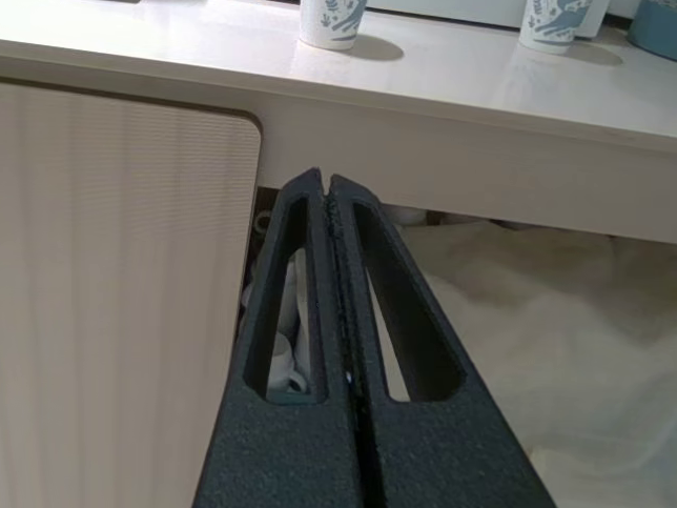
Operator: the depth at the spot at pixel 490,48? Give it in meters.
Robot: 0.712 metres.
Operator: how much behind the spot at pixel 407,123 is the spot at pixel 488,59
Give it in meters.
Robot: 0.108 metres.
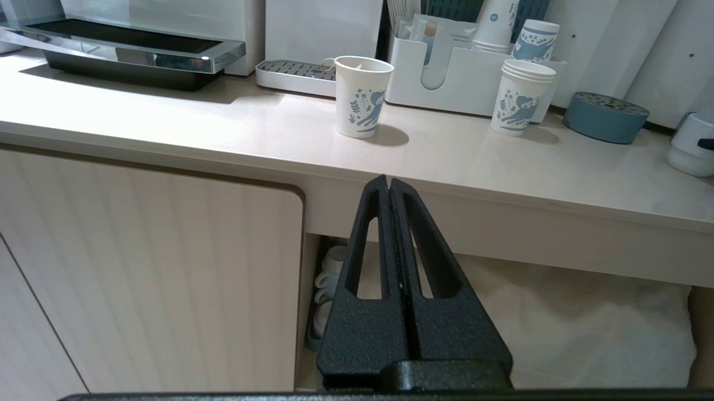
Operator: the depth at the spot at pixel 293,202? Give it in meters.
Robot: 0.427 metres.
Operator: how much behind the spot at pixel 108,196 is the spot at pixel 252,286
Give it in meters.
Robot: 0.072 metres.
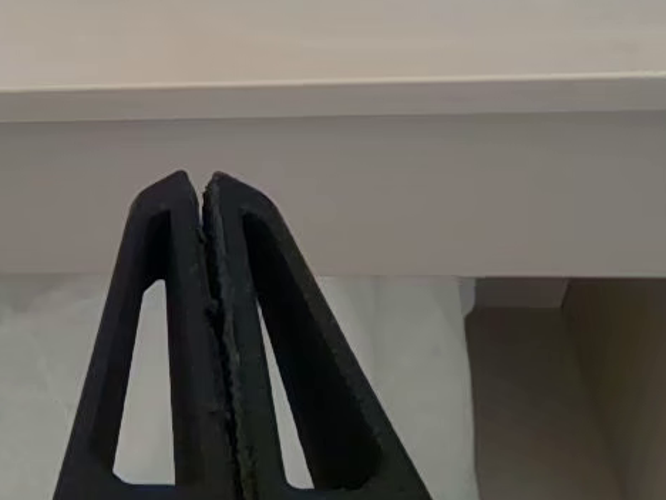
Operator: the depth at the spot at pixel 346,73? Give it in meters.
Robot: 0.330 metres.
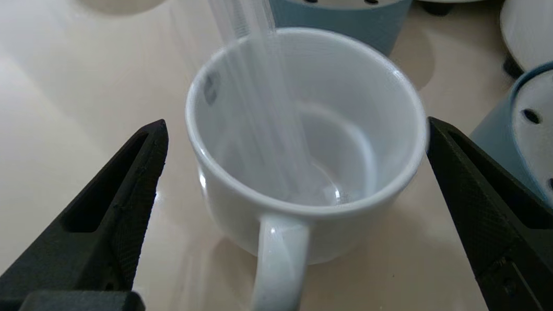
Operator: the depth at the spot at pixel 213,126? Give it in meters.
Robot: 0.122 metres.
